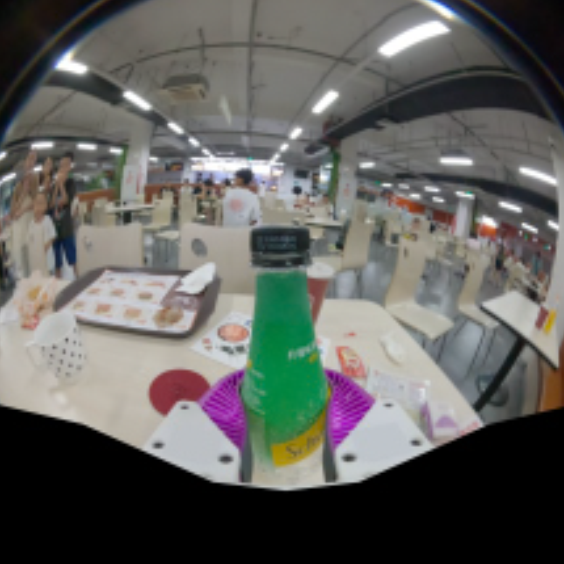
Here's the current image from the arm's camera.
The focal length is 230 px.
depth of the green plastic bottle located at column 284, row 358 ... 93 mm.
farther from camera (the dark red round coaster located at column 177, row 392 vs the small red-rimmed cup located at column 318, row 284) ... The small red-rimmed cup.
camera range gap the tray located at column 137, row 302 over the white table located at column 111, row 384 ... 198 mm.
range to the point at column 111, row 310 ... 381 mm.
